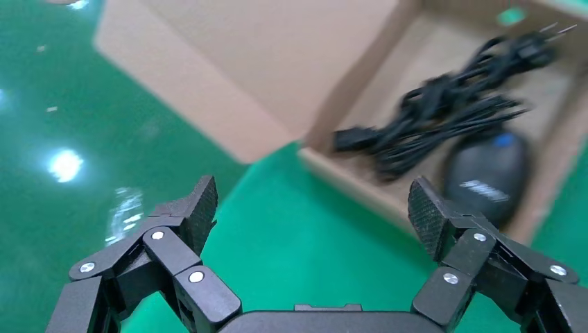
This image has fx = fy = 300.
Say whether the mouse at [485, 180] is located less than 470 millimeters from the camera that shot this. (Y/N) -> Y.
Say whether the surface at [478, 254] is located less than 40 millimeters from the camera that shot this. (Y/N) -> N.
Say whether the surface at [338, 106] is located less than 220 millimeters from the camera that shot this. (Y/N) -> N.
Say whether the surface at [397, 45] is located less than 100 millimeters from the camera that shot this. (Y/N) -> N.
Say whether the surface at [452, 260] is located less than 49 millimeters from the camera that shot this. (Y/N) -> N.
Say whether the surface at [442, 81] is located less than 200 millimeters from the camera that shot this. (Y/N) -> N.
